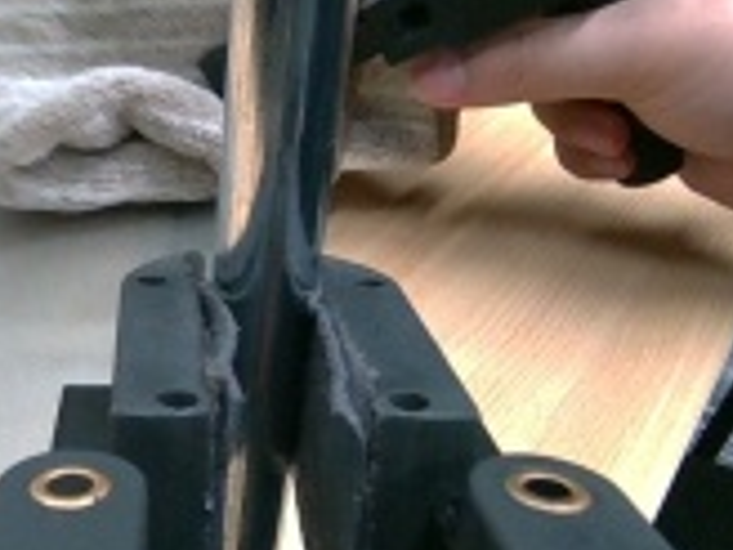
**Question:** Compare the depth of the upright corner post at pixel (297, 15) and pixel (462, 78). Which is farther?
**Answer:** Farther: pixel (462, 78)

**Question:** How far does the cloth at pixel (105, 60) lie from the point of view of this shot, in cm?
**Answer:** 31.4 centimeters from the camera.

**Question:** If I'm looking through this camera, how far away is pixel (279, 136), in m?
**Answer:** 0.087 meters or so.

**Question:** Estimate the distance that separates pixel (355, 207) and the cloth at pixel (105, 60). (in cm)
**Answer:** It comes to 10.4 centimeters.

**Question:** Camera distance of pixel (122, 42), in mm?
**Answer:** Somewhere near 314 millimeters.

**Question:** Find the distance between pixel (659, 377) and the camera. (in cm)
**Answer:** 29.8 centimeters or so.

